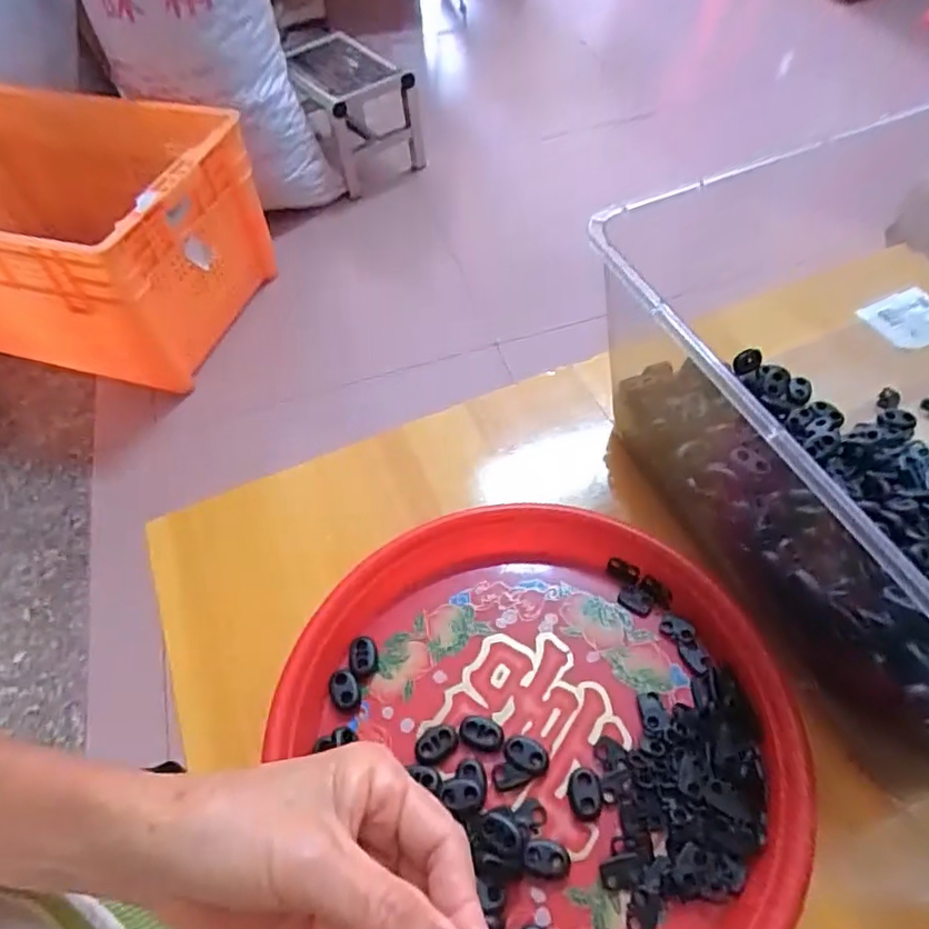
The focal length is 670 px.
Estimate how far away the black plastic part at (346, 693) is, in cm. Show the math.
Endpoints: (345, 668), (345, 713)
Physical size ≈ 2.3 cm
Size in pixels = 713 - 668 = 45 px
Distance from the camera = focal length × physical size / size in pixels = 670 × 2.3 / 45 = 34.2 cm
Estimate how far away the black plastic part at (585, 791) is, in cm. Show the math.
Endpoints: (580, 767), (589, 822)
Physical size ≈ 2.5 cm
Size in pixels = √((589 - 580)² + (822 - 767)²) = 56 px
Distance from the camera = focal length × physical size / size in pixels = 670 × 2.5 / 56 = 29.9 cm
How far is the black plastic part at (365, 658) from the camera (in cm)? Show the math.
Endpoints: (363, 635), (363, 681)
Physical size ≈ 2.4 cm
Size in pixels = 681 - 635 = 46 px
Distance from the camera = focal length × physical size / size in pixels = 670 × 2.4 / 46 = 35.0 cm
